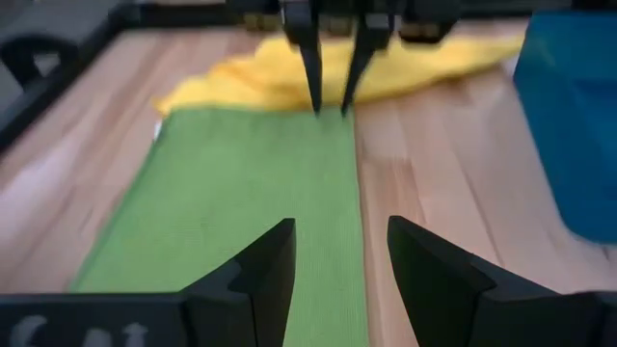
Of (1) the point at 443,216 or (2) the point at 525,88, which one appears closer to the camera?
(1) the point at 443,216

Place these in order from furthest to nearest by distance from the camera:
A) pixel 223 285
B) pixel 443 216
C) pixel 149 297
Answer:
pixel 443 216 > pixel 223 285 > pixel 149 297

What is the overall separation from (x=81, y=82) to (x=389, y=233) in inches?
18.41

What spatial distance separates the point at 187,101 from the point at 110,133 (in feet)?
0.285

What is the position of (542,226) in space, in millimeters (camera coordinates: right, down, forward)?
(174, 38, 233)

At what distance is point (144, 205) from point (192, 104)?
136mm

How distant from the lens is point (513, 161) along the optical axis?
0.280m

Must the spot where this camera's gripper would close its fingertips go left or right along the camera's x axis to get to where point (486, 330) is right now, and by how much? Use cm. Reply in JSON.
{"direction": "right", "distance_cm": 2.1}

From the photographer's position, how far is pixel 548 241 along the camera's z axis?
0.739ft

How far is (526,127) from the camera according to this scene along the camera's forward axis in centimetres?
31.1

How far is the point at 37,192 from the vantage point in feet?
0.909

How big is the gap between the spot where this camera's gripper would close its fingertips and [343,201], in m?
0.146

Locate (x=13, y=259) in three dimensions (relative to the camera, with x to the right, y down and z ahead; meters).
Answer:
(-0.224, 0.063, 0.232)

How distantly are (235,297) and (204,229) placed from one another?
7.94 inches

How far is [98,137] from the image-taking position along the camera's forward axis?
0.327 meters

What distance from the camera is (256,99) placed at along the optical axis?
13.75 inches

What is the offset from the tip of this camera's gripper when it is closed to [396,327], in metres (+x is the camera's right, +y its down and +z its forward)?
(0.042, 0.074, 0.081)

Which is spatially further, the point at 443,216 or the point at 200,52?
the point at 200,52

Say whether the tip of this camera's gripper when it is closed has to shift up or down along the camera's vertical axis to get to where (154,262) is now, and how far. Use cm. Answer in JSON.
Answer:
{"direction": "down", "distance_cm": 4.4}

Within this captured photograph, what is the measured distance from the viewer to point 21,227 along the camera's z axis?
252 mm

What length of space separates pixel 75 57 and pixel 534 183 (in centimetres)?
57.0

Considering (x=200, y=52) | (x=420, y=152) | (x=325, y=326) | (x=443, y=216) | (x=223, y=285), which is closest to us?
(x=223, y=285)

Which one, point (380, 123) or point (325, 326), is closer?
point (325, 326)

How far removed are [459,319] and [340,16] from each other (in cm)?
25.5

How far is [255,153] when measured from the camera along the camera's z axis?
296 millimetres

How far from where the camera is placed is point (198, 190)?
0.887ft

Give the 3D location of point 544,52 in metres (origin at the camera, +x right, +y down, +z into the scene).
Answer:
(0.219, -0.116, 0.290)
